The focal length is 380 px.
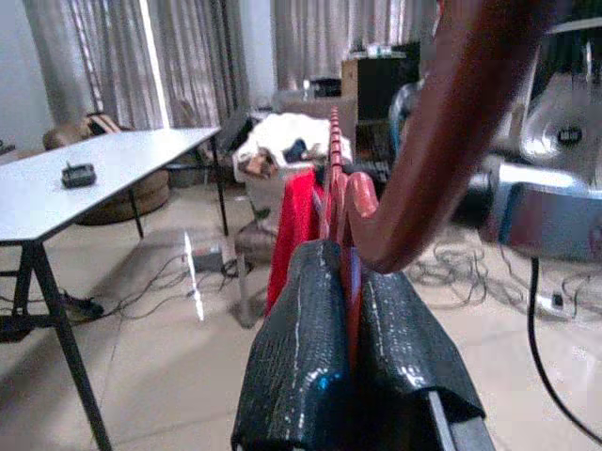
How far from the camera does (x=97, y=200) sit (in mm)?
907

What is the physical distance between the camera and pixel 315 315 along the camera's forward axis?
63mm

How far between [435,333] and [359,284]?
15 millimetres

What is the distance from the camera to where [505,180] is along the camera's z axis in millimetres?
260

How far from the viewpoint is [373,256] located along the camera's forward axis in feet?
0.195

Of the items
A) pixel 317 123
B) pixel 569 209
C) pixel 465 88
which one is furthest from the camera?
pixel 317 123

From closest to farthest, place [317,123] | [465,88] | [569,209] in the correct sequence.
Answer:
[465,88]
[569,209]
[317,123]

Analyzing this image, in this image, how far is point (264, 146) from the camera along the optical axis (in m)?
1.123

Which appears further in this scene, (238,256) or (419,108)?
(238,256)

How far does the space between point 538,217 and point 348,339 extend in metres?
0.244

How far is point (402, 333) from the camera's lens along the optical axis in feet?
0.198

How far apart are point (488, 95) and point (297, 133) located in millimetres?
1103

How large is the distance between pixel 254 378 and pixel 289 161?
3.546ft

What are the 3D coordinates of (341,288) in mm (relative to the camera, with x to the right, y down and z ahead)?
(7, 12, 71)

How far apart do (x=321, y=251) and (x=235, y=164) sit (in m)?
1.169

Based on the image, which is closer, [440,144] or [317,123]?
[440,144]

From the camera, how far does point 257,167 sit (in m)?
1.122

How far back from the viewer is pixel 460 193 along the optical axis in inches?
2.13

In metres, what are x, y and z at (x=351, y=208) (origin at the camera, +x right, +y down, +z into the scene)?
(0.008, -0.002, 0.066)

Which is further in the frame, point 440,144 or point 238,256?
point 238,256

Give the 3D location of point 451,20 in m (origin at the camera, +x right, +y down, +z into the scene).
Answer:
(0.020, -0.027, 0.051)

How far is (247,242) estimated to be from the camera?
50.46 inches

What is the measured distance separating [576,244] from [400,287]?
0.244 metres
